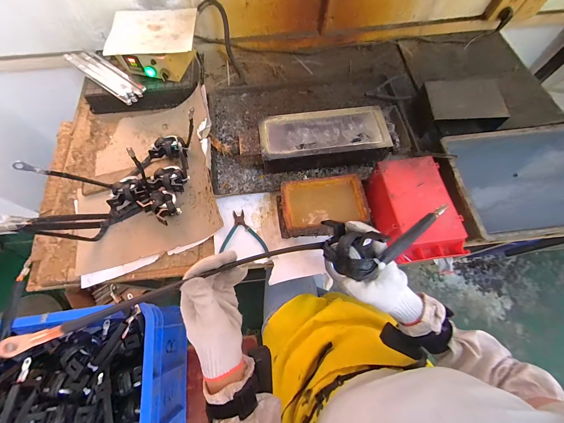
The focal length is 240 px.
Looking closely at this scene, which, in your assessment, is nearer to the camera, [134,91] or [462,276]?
[134,91]

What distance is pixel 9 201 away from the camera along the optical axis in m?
1.106

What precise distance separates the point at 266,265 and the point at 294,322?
0.149 metres

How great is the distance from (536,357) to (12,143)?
267.8cm

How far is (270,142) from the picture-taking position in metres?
0.645

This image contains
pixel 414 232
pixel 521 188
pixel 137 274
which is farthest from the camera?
pixel 521 188

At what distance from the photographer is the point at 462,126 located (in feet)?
2.811

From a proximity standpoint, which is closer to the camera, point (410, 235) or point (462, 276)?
point (410, 235)

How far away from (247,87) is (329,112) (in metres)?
0.339

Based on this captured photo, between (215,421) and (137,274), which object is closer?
(215,421)

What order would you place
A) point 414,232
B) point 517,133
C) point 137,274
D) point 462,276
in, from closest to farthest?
point 414,232 → point 137,274 → point 517,133 → point 462,276

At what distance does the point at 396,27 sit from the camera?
94.3 centimetres

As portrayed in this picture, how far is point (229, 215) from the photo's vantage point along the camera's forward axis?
0.654m

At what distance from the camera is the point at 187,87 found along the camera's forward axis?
79.5 centimetres

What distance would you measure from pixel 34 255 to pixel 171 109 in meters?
0.564

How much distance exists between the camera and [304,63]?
911mm

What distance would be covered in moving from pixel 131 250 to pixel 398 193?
68.5 centimetres

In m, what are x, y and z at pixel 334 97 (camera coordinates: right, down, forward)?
(0.177, -0.383, 0.822)

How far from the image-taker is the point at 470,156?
3.531ft

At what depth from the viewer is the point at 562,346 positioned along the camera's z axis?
119.7 cm

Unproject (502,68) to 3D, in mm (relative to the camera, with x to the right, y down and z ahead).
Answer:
(779, -504, 860)

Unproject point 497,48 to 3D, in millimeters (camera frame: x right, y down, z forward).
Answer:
(821, -620, 930)

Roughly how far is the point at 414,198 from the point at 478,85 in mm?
640
